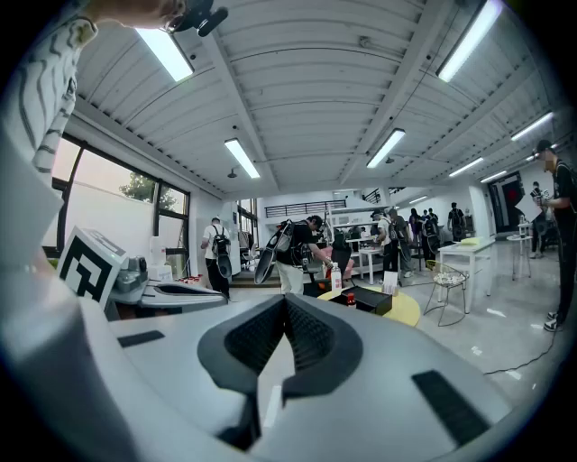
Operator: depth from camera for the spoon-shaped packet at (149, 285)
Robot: I don't see any spoon-shaped packet in this image.
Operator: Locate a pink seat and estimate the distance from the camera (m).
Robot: I don't see the pink seat anywhere in the frame.
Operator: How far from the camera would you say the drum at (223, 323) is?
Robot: This photo doesn't show any drum.
